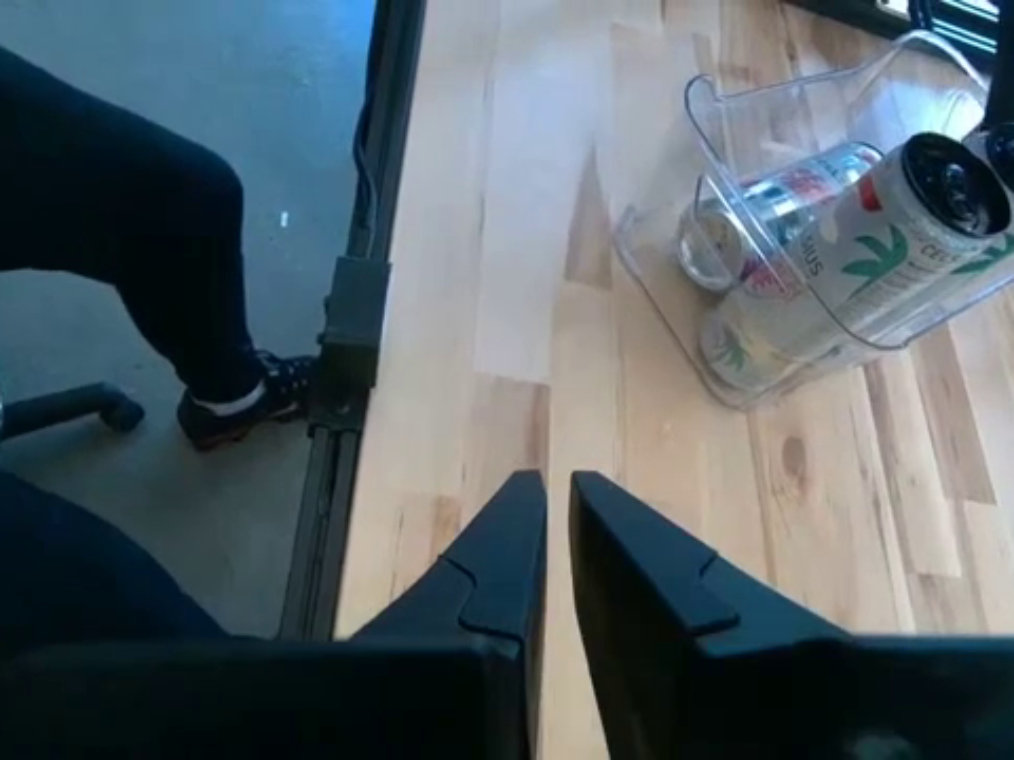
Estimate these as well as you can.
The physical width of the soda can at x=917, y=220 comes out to 0.06 m.
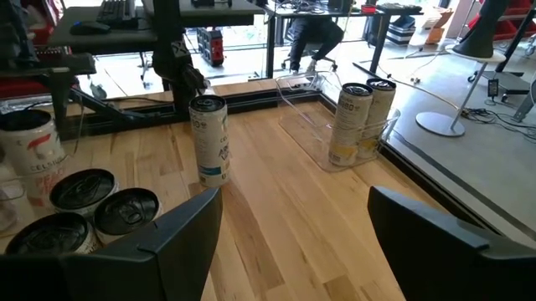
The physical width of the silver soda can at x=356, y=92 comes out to 0.05 m.
